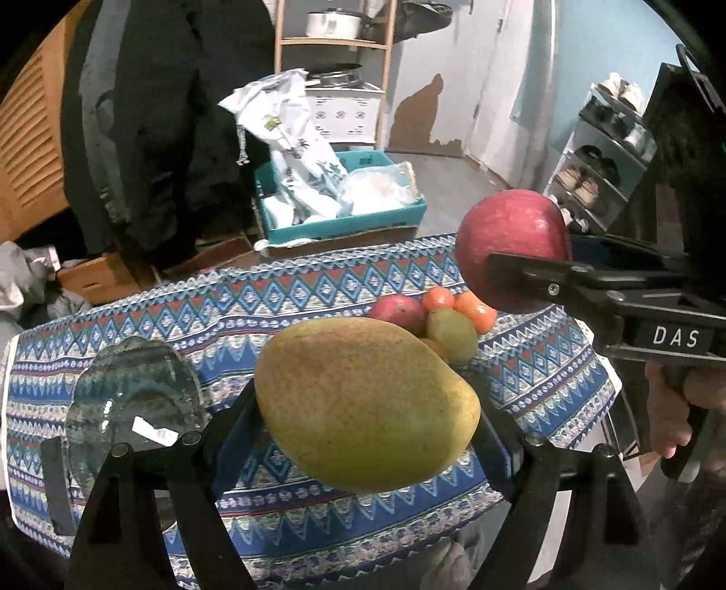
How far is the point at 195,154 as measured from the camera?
46.3 centimetres

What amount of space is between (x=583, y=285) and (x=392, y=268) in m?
0.34

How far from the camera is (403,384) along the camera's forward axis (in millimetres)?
75

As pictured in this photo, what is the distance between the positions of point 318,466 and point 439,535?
0.25 metres

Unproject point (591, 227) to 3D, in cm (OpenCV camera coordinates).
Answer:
(95.6, -32.8, 82.6)

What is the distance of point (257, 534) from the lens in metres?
0.19

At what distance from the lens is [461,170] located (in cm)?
156.3

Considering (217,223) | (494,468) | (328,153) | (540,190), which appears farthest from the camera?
(540,190)

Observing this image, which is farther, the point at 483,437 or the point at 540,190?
the point at 540,190

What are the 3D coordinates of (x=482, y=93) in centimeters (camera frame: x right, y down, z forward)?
(78.5, -137.5, 128.2)

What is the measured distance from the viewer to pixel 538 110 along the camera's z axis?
0.95 metres

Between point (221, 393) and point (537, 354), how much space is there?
449mm

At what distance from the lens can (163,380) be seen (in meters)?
0.27

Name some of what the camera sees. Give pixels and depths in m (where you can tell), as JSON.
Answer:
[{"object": "mango", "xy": [365, 404], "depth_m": 0.071}, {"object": "pear", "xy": [452, 334], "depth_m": 0.325}, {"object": "apple", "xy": [511, 248], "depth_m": 0.117}, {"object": "bench", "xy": [318, 291], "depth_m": 0.383}, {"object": "glass bowl", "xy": [132, 400]}]

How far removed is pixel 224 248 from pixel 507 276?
790 millimetres

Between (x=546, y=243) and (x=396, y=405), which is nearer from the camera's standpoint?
(x=396, y=405)

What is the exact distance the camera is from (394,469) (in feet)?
0.22

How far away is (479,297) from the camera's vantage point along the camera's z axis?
14.0 centimetres
